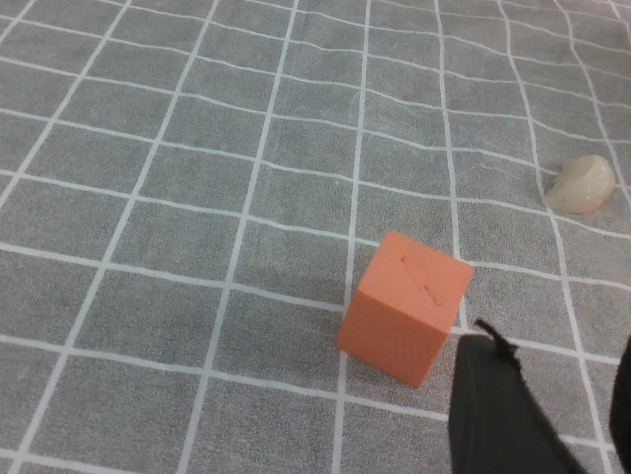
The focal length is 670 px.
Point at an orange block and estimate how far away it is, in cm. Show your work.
Location: (415, 280)
Endpoints: (377, 368), (431, 248)
Apparent span = sqrt((431 - 377)^2 + (368 - 248)^2) = 132 px
Real span ≈ 4.6 cm
Distance = focal length * real span / apparent span = 670 * 4.6 / 132 = 23.3 cm
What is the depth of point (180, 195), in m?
0.288
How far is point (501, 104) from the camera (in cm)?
39.5
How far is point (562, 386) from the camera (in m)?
0.255
